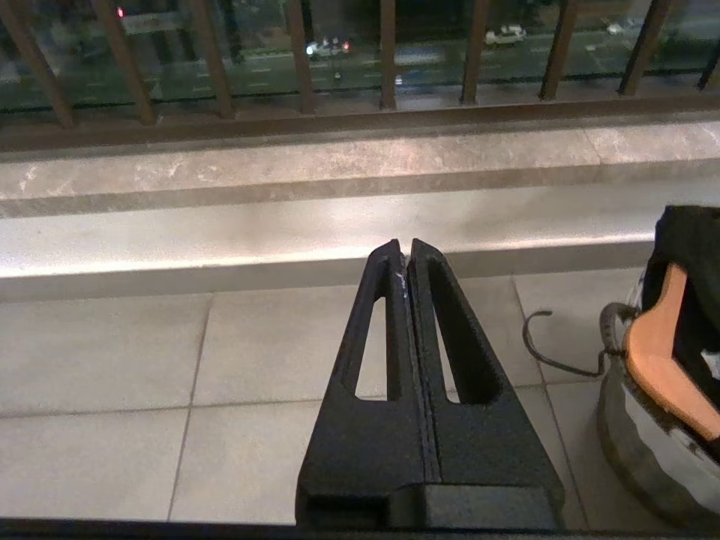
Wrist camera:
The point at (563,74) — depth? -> About 75 centimetres.
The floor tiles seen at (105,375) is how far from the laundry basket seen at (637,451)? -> About 81 centimetres.
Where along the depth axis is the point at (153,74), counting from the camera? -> About 72 centimetres.
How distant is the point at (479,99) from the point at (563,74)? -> About 14 centimetres.
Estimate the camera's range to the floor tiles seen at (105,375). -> About 84 centimetres.
